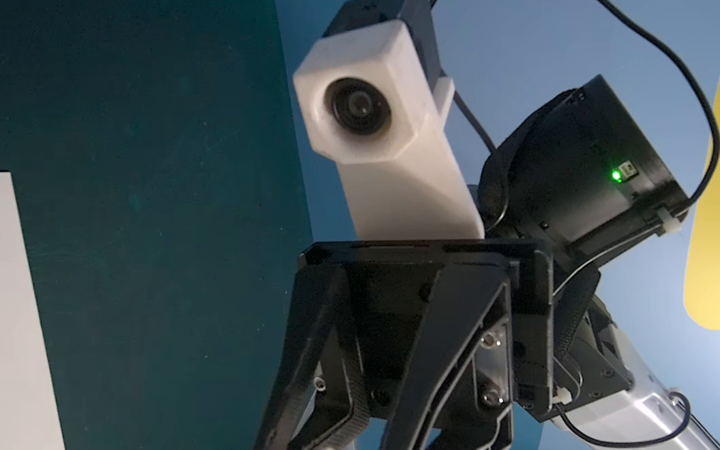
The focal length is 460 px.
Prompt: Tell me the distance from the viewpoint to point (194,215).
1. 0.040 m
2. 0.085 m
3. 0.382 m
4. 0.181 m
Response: 3

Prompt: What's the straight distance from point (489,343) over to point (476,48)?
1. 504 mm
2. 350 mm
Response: 1

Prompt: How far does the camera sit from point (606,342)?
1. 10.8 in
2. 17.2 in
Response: 1

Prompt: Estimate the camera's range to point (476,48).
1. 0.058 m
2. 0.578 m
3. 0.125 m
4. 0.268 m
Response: 2

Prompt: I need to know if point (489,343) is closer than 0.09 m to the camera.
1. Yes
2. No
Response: 2

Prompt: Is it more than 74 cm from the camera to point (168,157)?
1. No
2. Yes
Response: 1

